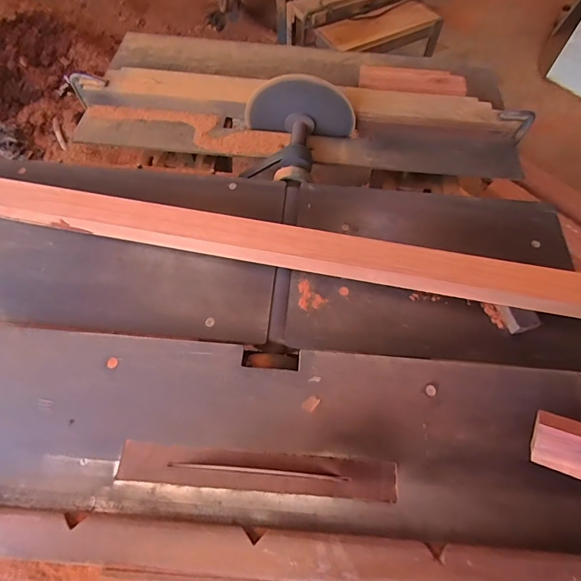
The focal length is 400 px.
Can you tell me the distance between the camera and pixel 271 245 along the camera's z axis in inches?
24.75

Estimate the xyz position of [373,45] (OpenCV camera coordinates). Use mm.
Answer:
(337, -986, 1499)

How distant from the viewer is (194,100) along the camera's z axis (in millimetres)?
870

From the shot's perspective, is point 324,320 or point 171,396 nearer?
point 171,396

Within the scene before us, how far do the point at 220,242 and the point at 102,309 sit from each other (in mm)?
206

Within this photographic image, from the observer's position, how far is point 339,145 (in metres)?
0.865

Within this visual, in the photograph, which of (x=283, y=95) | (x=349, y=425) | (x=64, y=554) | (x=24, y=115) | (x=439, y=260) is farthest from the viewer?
(x=24, y=115)

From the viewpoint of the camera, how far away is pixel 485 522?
498 millimetres

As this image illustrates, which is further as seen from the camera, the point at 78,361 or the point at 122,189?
the point at 122,189

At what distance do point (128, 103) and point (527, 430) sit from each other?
97.3 centimetres

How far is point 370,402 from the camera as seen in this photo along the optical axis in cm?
55.9

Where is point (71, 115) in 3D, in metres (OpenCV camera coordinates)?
(-0.971, -0.787, 1.750)

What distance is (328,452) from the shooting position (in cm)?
53.6

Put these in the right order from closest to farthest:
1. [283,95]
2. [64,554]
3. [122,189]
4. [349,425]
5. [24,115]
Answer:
[64,554]
[349,425]
[122,189]
[283,95]
[24,115]

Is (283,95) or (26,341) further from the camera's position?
(283,95)

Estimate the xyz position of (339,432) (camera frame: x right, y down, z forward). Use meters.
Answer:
(0.065, 0.180, 0.545)

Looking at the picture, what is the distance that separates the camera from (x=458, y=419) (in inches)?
21.67

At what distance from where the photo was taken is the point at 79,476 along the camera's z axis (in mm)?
525

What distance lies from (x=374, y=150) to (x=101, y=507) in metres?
0.771

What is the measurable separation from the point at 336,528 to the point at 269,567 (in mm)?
91

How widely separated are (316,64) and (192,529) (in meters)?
0.977

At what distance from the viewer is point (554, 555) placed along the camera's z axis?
0.458 metres

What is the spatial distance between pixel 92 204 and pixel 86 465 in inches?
15.20
